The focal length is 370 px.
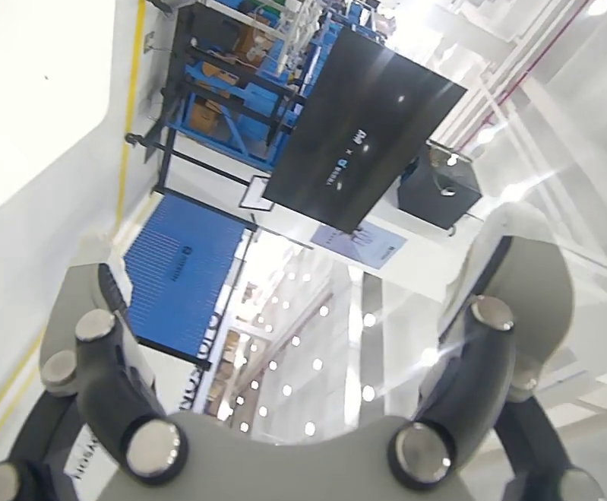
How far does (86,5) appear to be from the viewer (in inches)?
14.69

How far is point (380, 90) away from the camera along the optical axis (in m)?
1.81

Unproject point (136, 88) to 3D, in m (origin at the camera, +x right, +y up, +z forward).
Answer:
(-1.020, 1.005, 2.115)

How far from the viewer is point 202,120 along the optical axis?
2.70m

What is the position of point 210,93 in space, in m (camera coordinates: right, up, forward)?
(-0.574, 1.021, 2.251)

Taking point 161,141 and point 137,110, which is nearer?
point 137,110

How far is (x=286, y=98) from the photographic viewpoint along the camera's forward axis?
2.26 meters

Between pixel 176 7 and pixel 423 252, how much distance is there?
2496 mm

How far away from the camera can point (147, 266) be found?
299.0cm

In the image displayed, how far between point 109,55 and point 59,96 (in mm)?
107

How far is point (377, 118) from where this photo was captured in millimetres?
1928

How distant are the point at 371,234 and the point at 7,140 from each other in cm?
278.0

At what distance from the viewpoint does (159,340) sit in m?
2.77

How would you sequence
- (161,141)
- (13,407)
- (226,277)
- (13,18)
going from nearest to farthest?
1. (13,18)
2. (13,407)
3. (161,141)
4. (226,277)

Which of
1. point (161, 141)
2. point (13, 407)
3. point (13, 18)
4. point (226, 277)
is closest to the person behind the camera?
point (13, 18)

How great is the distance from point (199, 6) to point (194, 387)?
255.8 centimetres

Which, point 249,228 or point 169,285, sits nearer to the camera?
point 169,285

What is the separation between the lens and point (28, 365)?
7.596ft

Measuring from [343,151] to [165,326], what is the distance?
188.9 cm

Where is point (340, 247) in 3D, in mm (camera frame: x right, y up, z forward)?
(360, 27, 3114)

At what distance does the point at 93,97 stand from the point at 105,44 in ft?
0.26

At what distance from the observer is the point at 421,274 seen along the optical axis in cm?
329.7

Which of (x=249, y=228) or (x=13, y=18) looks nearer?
(x=13, y=18)
